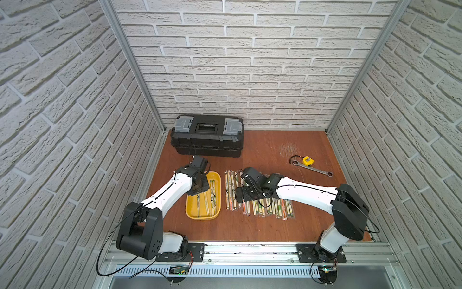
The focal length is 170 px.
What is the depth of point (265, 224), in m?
0.84
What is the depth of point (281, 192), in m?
0.57
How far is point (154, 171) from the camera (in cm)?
102.4
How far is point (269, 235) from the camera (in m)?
0.81
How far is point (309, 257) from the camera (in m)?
0.75
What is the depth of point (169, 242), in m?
0.57
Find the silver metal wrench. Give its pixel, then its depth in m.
(296, 163), 1.053 m
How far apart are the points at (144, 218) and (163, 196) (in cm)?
7.2
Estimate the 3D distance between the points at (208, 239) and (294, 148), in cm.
72.5
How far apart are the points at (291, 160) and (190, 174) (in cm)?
66.6
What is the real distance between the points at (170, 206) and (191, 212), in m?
0.38
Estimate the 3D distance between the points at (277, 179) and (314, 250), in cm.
40.3
